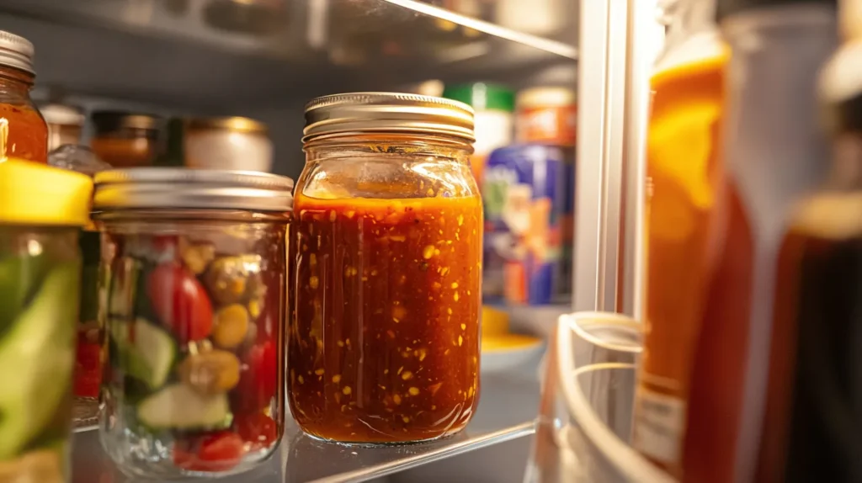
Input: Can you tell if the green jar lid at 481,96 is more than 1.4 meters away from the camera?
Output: no
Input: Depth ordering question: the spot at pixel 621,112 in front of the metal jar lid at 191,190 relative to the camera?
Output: no
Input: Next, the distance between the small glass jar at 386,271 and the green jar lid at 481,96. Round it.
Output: About 0.20 meters, straight-line.
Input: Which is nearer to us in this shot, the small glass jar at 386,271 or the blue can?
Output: The small glass jar, it seems.
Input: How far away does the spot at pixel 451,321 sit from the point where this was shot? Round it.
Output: Maybe 0.44 meters.
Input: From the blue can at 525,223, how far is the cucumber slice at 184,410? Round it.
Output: Roughly 0.25 meters in a straight line.
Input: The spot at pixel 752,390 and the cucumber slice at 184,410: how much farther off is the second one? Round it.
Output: 0.09 meters, approximately.
